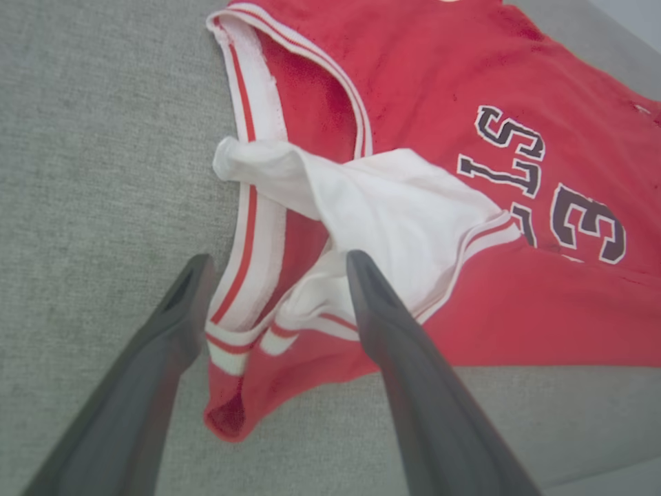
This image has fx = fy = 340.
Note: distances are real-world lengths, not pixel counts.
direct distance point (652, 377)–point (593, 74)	258 mm
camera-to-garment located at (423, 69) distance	203 mm
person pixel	not found
